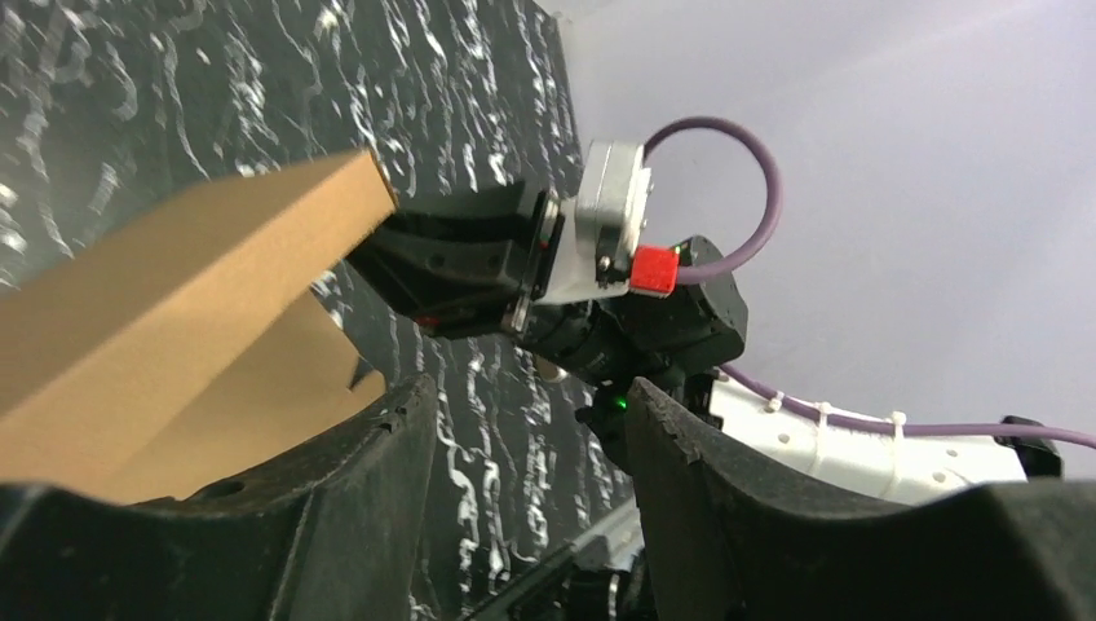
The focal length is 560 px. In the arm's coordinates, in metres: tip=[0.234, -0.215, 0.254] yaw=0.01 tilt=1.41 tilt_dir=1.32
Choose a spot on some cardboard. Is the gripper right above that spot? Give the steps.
Cardboard: pixel (154, 335)
Spot straight below the gripper: (120, 453)
Gap right in the image: about -0.049 m (as if seen from straight overhead; perspective puts the point's pixel right of the landing spot)
Gap up in the image: about 0.019 m
Image right, in the arm's axes = (cos(yaw), sin(yaw)) = (cos(0.01), sin(0.01)) = (1.000, 0.010)
Image up, in the arm's axes = (-sin(yaw), cos(yaw)) = (-0.010, 1.000)
Move = gap right * image right + gap up * image up = -0.049 * (1.000, 0.010) + 0.019 * (-0.010, 1.000) = (-0.049, 0.019) m
Goal = tip + move = (0.234, -0.215) + (-0.049, 0.019) = (0.185, -0.196) m
Length of the move = sqrt((-0.049)^2 + 0.019^2) = 0.053 m
Lined up (within 0.02 m)? 0.053 >= 0.02, so no
